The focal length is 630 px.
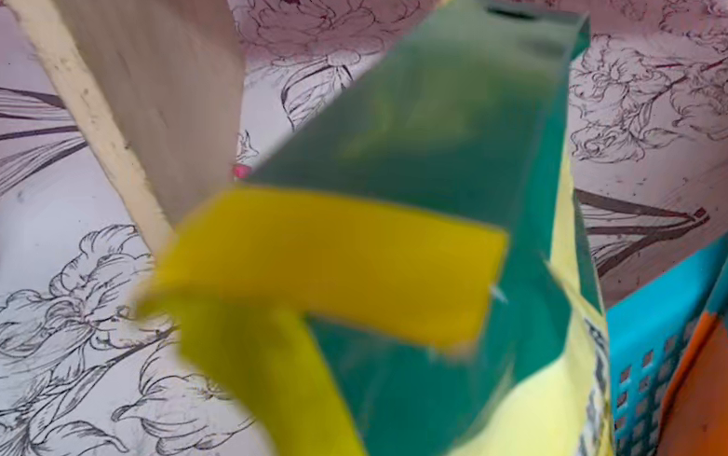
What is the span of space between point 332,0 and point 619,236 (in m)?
0.288

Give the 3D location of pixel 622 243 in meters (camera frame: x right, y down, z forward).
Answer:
(0.146, 0.008, 0.331)

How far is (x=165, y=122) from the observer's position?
0.300 m

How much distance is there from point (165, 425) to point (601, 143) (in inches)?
11.11

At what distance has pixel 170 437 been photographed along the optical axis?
303mm

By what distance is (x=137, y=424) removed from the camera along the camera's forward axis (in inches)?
12.21

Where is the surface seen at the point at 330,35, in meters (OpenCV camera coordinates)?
(-0.017, -0.128, 0.475)

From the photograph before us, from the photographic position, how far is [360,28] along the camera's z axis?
479mm

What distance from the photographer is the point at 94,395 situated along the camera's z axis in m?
0.322

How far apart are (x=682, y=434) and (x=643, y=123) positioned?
9.97 inches

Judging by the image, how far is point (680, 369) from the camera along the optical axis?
7.74 inches

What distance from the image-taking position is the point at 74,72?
23.3 centimetres

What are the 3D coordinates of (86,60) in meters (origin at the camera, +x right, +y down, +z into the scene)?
(-0.084, -0.050, 0.233)

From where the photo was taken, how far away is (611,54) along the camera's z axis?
0.434 metres

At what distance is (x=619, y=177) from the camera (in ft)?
1.186
